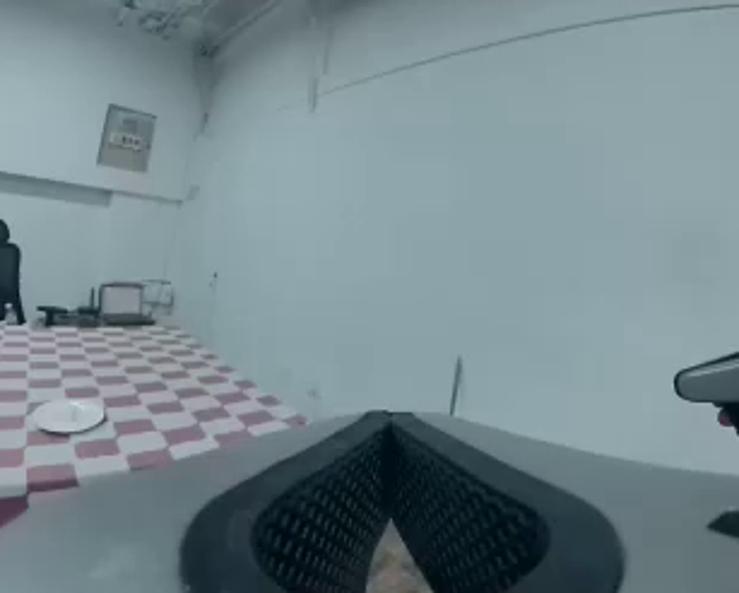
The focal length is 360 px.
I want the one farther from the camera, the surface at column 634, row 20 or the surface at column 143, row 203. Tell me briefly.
That would be the surface at column 143, row 203.
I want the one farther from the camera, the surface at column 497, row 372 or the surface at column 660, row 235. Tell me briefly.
That would be the surface at column 497, row 372.
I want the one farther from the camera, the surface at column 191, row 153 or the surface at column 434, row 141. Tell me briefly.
That would be the surface at column 191, row 153.
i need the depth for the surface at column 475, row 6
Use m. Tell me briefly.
It's roughly 1.31 metres from the lens.
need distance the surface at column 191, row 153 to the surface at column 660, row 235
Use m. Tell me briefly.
Best guess: 3.40 metres.
